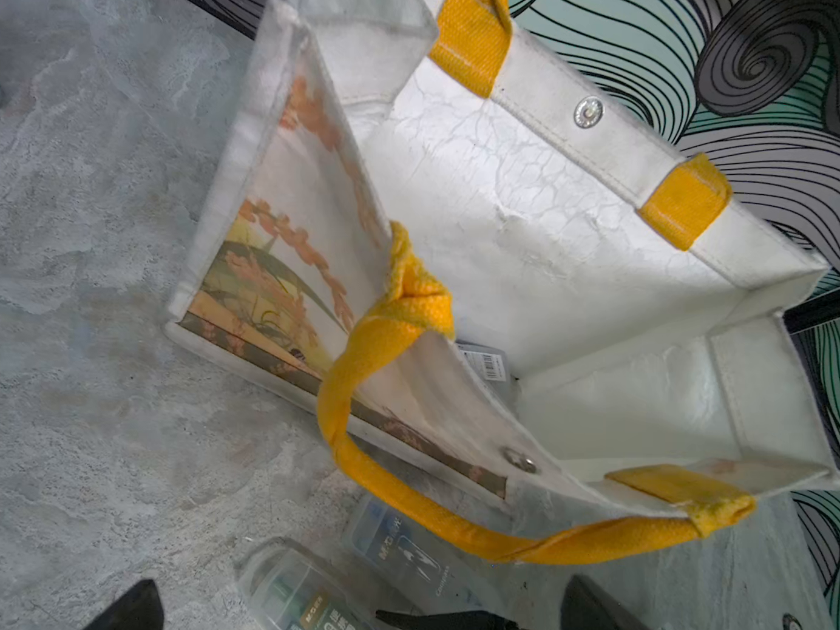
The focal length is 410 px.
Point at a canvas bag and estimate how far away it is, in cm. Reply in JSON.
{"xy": [607, 267], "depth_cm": 25.5}
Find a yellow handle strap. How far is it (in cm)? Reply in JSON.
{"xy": [413, 311], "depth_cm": 11.7}
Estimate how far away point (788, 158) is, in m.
0.499
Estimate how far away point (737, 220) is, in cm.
22.4
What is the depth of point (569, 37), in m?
0.428
